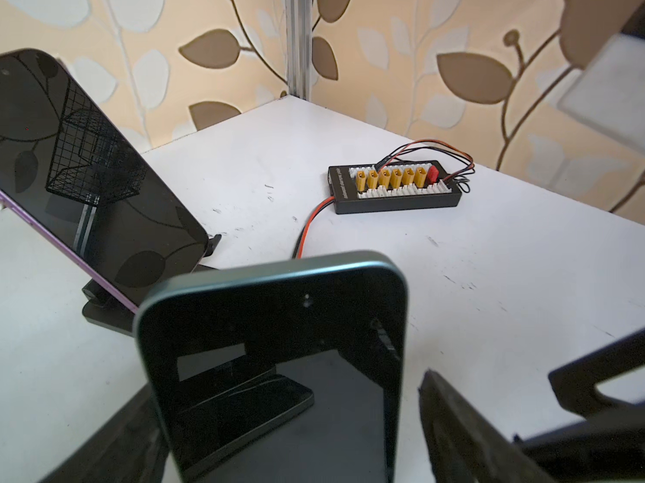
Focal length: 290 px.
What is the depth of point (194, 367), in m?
0.075
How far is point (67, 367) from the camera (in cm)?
21.0
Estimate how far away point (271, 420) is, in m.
0.086
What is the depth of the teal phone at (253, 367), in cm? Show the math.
Physical size ≈ 7.1 cm
Opposite edges: (144, 367), (401, 367)
Size in the image = 401 - 144 = 257 px
Distance from the camera = focal length * physical size / size in the image = 290 * 7.1 / 257 = 8.0 cm
